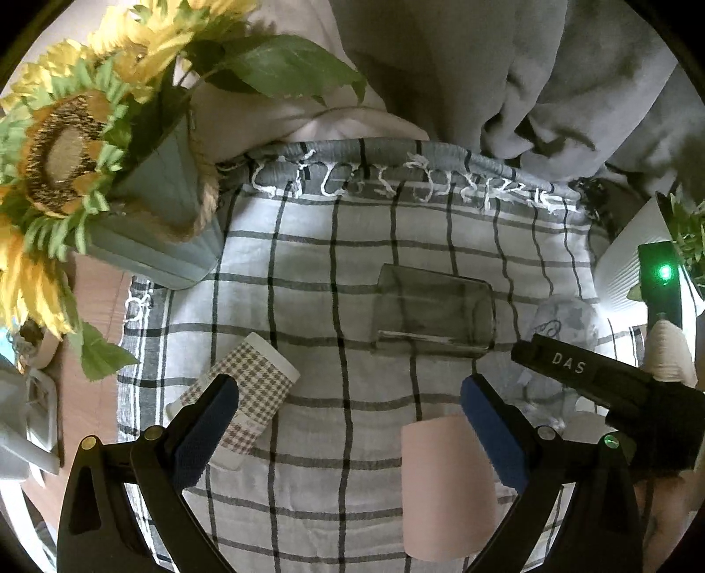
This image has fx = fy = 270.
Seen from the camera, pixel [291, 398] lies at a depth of 21.5cm.
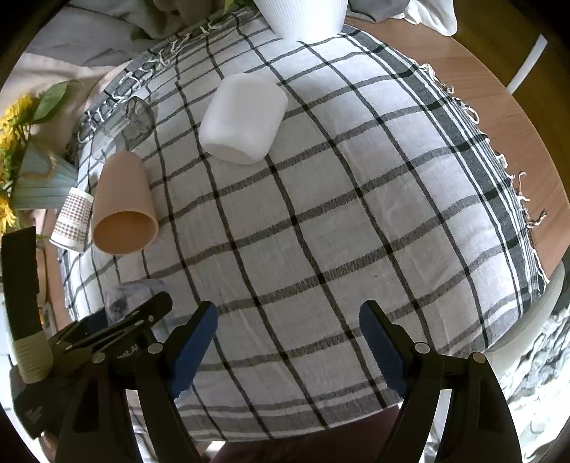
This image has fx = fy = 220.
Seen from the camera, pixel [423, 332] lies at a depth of 15.0cm.
